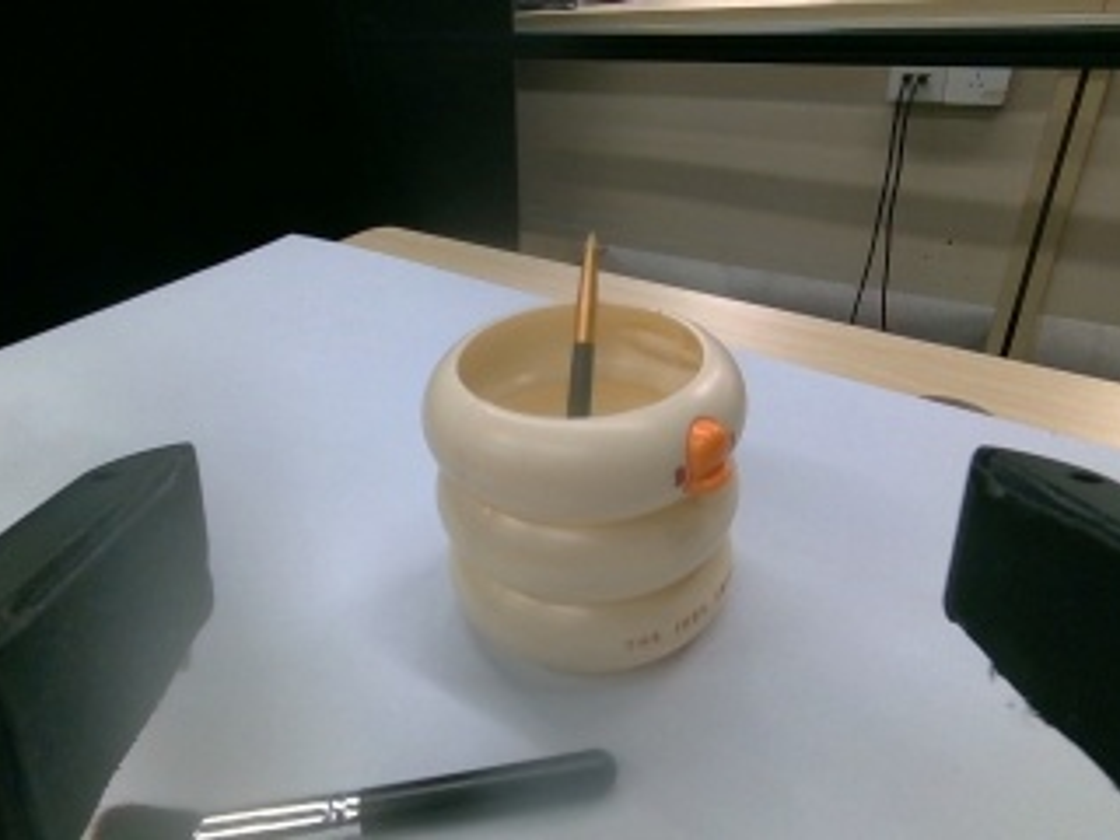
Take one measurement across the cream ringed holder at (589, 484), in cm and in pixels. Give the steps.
Physical span ~ 9.5 cm
Edges: (439, 490), (736, 490)
Span in pixels = 736 - 439 = 297 px
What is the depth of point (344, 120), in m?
1.115
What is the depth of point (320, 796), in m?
0.226
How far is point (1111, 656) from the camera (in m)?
0.070
